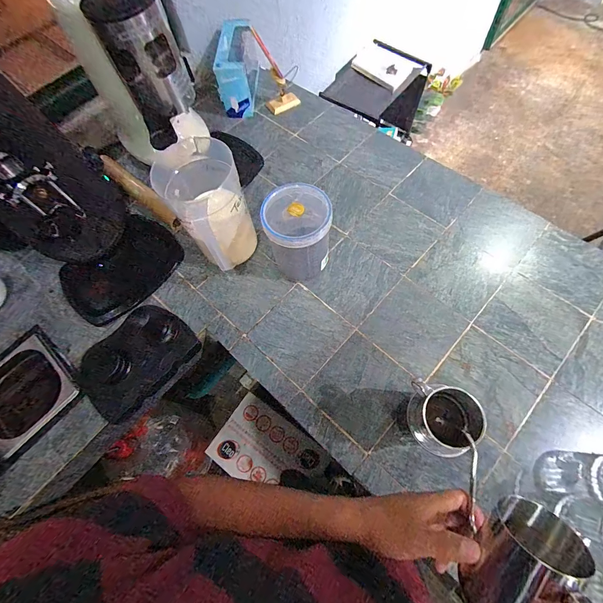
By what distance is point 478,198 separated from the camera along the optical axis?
70.7 centimetres

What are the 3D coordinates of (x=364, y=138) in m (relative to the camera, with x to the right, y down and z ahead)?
(0.160, -0.414, 0.812)

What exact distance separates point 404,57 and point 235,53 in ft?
2.794

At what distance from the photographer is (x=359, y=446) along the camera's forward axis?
519 millimetres

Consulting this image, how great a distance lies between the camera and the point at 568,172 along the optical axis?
196.9cm

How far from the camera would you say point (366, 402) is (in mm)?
547

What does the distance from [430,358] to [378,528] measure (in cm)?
31.1

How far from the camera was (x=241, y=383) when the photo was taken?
4.906ft

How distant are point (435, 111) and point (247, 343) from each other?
2.468 m

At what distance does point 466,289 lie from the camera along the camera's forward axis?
616 mm

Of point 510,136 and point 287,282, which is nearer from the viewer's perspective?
point 287,282

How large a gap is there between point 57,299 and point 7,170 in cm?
26.0

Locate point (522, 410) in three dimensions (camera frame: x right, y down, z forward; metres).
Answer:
(0.361, 0.178, 0.522)

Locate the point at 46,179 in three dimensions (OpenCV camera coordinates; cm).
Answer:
(-44.4, -21.2, 55.5)

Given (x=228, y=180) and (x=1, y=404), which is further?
(x=1, y=404)

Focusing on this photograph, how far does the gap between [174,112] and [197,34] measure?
441 millimetres

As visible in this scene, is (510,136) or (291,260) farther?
(510,136)

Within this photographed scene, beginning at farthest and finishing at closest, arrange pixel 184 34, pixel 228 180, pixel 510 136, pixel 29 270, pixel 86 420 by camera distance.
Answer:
pixel 510 136 → pixel 184 34 → pixel 29 270 → pixel 86 420 → pixel 228 180

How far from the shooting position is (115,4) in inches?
21.31

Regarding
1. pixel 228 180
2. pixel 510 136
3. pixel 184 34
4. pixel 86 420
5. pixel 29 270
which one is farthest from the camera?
pixel 510 136

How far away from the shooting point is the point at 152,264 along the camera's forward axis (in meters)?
0.791

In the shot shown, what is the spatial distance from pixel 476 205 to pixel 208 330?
63.1 centimetres

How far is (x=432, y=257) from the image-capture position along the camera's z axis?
0.649m
